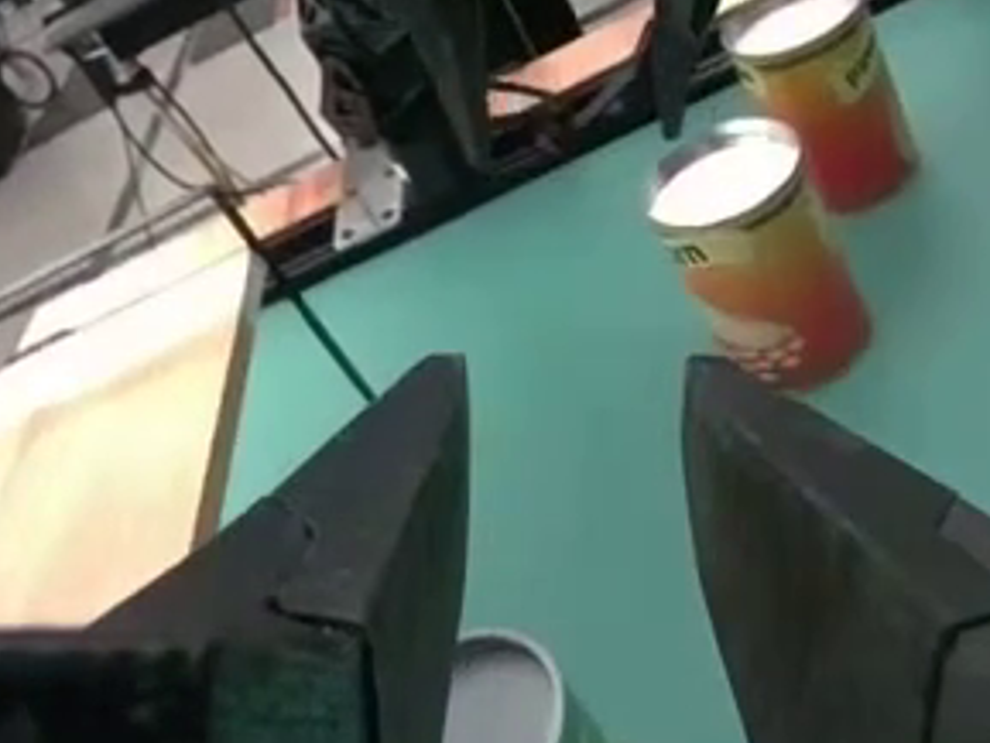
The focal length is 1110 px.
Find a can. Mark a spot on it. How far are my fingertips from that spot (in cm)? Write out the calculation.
Where the fingertips would meet: pixel (579, 403), depth ≈ 11.0 cm
Can: pixel (734, 217), depth ≈ 42.5 cm
Ahead = object depth - fingertip depth = 42.5 - 11.0 = 31.5 cm
Right of the fingertips ≈ 8.9 cm
Down from the fingertips ≈ -1.6 cm
Total distance = sqrt(ahead^2 + right^2 + down^2) = sqrt(31.5^2 + 8.9^2 + (-1.6)^2) = 32.8 cm
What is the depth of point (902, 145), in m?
0.54
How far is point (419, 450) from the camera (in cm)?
8.2
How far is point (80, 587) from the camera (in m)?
0.35
